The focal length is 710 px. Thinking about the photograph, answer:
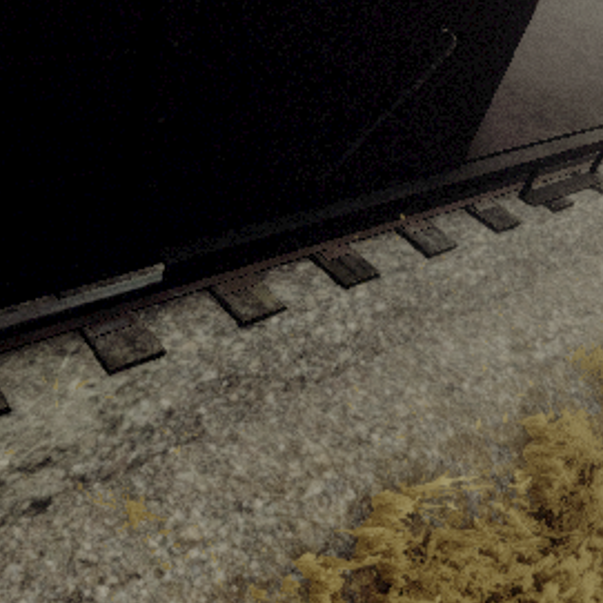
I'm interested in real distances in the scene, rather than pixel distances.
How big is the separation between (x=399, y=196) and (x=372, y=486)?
1796mm

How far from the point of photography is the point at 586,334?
6365 mm

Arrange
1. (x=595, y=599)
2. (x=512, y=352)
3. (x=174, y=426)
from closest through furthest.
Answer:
1. (x=174, y=426)
2. (x=595, y=599)
3. (x=512, y=352)

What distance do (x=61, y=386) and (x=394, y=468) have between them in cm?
216

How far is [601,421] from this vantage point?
5.92 meters

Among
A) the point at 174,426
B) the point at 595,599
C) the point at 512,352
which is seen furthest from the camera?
the point at 512,352

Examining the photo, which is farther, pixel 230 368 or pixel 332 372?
pixel 332 372

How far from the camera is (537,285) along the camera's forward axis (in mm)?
6740

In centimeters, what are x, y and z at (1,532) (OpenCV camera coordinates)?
(-155, 117, 360)

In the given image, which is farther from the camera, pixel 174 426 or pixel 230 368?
pixel 230 368

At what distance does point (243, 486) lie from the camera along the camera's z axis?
4.22m

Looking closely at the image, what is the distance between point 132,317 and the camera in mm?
4690

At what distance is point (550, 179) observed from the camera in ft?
26.4

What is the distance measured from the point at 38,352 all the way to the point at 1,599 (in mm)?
1465

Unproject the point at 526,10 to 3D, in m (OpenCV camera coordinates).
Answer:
(1.28, -1.69, 4.13)

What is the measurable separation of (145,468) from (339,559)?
1199 millimetres

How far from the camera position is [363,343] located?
5378 millimetres

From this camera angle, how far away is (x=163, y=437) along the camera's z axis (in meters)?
4.26

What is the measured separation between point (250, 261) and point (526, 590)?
2812 mm

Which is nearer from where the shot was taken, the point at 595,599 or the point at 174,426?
the point at 174,426

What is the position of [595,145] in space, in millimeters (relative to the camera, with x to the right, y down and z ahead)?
(2355, -1286, 5933)

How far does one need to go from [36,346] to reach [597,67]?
6255 mm

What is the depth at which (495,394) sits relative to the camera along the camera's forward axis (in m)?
5.46
